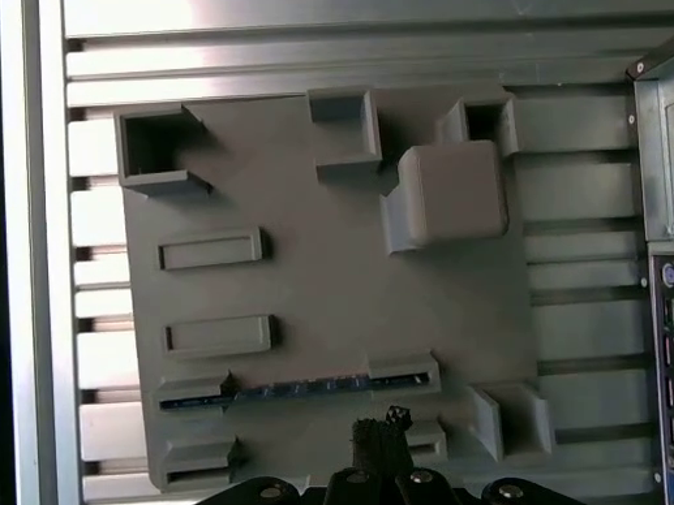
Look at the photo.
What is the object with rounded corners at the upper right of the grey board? A pale grey block
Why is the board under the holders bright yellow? It isn't yellow; it's grey.
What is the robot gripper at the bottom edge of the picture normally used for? It is used for grasping and moving objects.
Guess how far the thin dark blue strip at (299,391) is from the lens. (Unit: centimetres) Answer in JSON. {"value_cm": 26.6}
